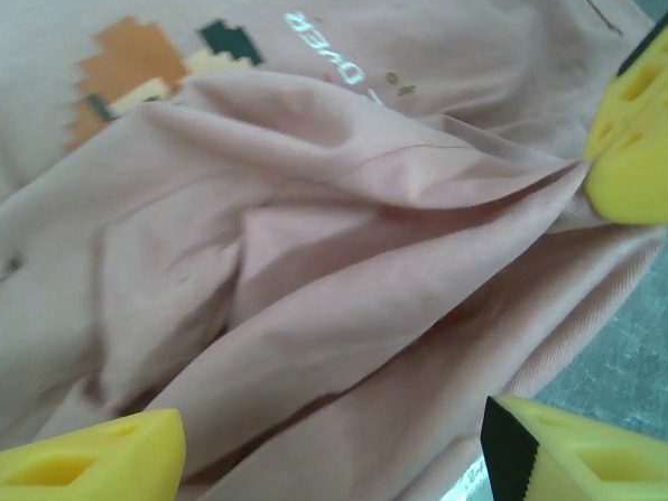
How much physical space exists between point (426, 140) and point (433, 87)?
0.419 ft

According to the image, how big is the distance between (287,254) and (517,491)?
105 mm

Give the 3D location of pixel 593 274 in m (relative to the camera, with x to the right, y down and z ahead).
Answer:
(0.071, 0.006, 0.121)

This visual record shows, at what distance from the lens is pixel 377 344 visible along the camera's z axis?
13.0 centimetres

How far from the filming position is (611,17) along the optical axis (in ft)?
1.063

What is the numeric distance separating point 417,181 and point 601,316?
0.216 feet

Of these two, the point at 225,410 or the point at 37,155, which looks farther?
the point at 37,155

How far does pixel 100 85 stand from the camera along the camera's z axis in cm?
20.4

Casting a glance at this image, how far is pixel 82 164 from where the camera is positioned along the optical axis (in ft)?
0.552

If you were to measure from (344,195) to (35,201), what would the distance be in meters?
0.117

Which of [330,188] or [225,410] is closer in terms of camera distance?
[225,410]

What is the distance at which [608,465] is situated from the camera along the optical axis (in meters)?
0.068

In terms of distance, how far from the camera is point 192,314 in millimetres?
155

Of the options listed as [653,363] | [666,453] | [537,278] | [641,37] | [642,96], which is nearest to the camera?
[666,453]

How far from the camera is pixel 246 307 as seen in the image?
0.160 metres

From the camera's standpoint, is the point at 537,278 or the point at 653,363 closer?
the point at 537,278

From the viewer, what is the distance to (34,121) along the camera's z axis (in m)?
0.191

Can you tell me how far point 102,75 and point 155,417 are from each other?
0.601 ft

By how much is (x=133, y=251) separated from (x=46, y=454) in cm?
10.7

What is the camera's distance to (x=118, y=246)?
16.6 centimetres

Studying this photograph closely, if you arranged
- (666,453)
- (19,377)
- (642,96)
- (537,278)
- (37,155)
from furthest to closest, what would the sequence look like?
1. (37,155)
2. (19,377)
3. (537,278)
4. (642,96)
5. (666,453)

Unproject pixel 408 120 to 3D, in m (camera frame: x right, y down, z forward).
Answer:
(0.025, -0.044, 0.149)

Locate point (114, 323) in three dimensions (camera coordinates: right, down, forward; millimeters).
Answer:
(-78, 26, 154)
